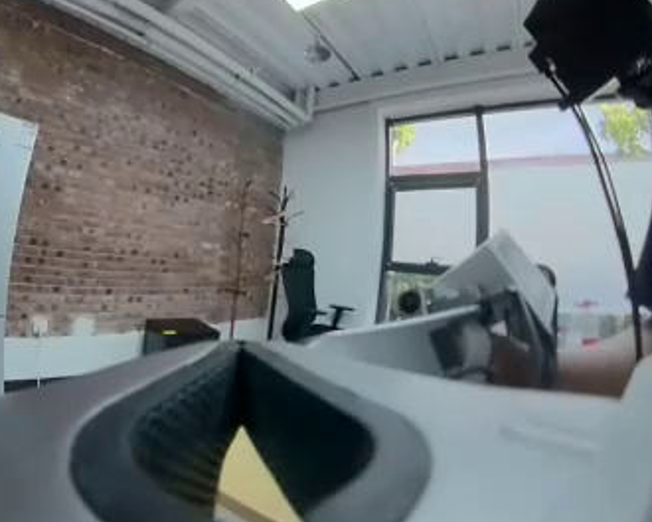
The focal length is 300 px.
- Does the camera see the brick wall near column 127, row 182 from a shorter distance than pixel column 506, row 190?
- yep
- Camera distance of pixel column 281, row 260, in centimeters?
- Roughly 287.1 cm from the viewpoint.
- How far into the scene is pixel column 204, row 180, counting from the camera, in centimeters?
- Maybe 224.9 cm.
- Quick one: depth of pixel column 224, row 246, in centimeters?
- Maybe 254.6 cm.
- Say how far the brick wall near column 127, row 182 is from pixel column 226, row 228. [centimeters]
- About 102.6 cm.
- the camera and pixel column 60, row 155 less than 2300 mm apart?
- yep
